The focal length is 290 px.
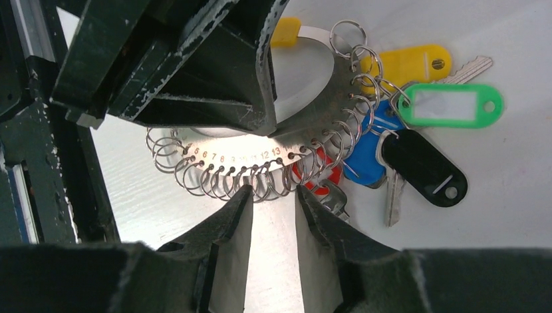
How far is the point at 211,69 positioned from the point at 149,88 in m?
0.025

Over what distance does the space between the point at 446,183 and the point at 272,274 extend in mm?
113

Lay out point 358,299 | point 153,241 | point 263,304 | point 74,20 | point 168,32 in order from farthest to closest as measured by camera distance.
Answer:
1. point 74,20
2. point 153,241
3. point 263,304
4. point 168,32
5. point 358,299

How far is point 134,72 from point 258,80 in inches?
1.76

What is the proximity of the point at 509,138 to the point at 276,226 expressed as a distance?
133 millimetres

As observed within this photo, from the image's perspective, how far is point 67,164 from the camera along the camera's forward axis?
244mm

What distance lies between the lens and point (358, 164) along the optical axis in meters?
0.159

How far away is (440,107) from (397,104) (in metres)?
0.022

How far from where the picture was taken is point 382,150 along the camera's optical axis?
154mm

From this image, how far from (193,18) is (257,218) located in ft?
0.428

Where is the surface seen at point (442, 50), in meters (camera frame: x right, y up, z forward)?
(0.088, 0.055, 0.149)

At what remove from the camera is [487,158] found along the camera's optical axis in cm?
14.4

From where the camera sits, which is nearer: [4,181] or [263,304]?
[263,304]

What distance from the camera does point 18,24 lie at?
26.7 centimetres

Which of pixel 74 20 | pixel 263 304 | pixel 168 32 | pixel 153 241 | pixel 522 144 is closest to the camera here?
pixel 168 32

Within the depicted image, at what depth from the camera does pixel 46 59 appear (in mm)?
265

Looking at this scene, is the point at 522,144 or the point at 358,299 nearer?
the point at 358,299

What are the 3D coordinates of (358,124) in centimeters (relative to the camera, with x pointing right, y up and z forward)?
(4.6, 1.8, 15.9)

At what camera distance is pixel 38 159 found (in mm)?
250

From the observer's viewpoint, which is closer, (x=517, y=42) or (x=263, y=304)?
(x=517, y=42)

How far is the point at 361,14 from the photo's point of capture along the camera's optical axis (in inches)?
6.56

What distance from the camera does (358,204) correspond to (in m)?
0.163

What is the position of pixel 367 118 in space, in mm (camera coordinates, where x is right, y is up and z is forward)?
(51, 21, 158)
